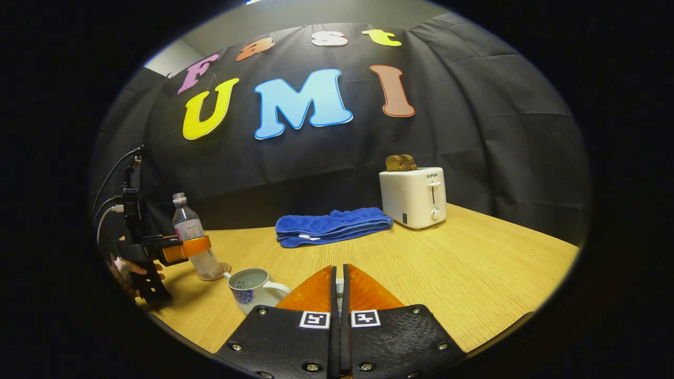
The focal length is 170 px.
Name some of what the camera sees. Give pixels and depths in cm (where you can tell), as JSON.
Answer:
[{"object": "folded blue towel", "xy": [331, 225], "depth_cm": 46.5}, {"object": "wooden table", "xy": [474, 273]}, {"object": "white teapot lid", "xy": [339, 288]}, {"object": "white toaster", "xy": [413, 197], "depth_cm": 37.8}]

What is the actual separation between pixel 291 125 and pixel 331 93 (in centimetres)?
22.1

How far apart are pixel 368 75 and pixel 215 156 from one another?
2.584 feet

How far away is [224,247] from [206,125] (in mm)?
608

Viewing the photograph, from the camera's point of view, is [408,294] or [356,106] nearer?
[408,294]

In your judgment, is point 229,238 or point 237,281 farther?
point 229,238

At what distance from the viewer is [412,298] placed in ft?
0.519

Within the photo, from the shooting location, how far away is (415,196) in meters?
0.374

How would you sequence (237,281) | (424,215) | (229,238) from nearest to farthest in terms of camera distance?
1. (237,281)
2. (424,215)
3. (229,238)

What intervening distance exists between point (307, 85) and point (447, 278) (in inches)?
32.09

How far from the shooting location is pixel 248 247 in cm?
42.3

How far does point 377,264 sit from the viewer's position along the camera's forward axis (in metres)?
0.269

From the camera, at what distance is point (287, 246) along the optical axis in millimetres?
408

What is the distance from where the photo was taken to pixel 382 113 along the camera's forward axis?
1.964 feet

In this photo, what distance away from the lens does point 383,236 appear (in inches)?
15.78

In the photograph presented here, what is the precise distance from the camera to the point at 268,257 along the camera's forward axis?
0.353 meters

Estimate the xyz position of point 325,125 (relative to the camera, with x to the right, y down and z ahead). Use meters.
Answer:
(-0.047, -0.292, 0.587)

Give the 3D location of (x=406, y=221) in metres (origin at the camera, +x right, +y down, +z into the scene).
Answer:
(0.178, 0.083, 0.409)
